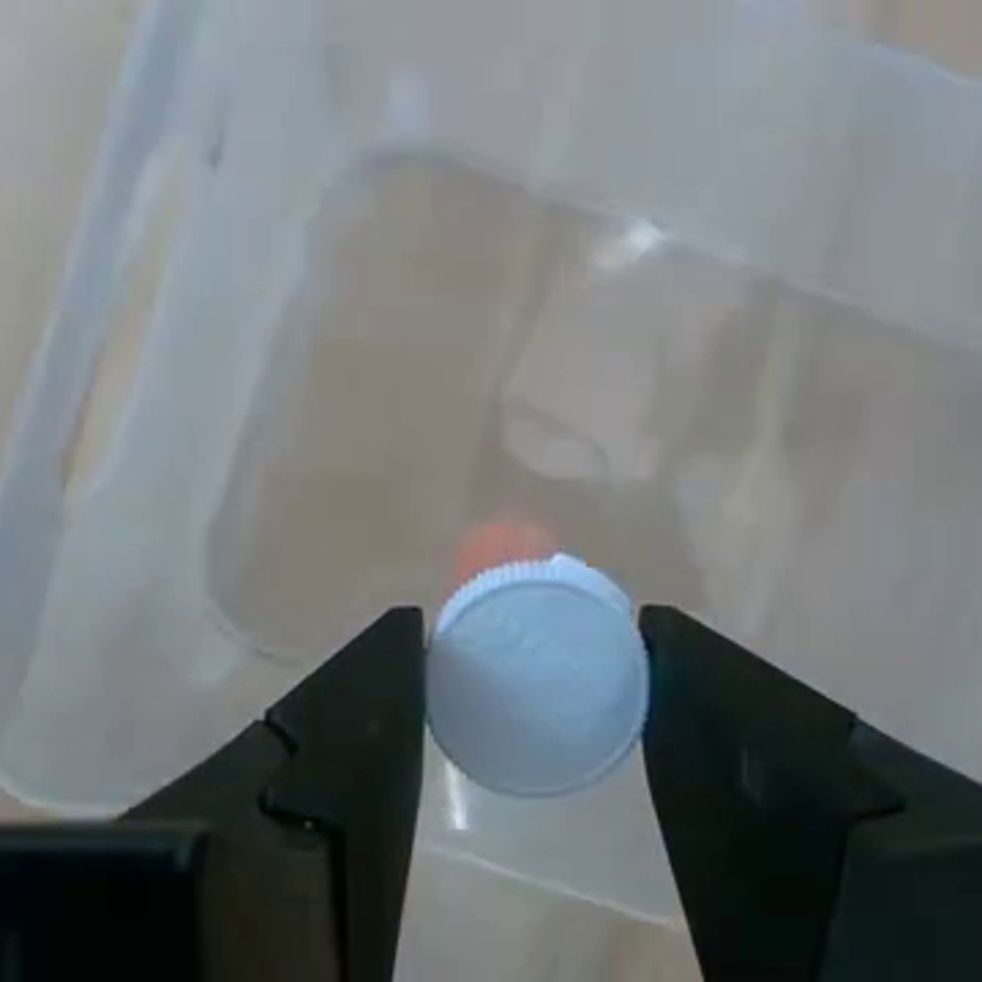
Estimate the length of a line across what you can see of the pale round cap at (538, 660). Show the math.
True span: about 2.6 cm
Endpoints: (538, 563), (538, 795)
Span in pixels = 795 - 563 = 232 px
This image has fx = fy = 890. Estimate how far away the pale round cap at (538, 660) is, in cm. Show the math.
Distance from the camera = focal length * true span / span in pixels = 890 * 2.6 / 232 = 10.0 cm
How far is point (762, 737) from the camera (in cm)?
7.2
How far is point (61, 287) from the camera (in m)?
0.197
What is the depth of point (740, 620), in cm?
20.3
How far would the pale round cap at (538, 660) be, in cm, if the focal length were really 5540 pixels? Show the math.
Distance from the camera = focal length * true span / span in pixels = 5540 * 2.6 / 232 = 62.1 cm
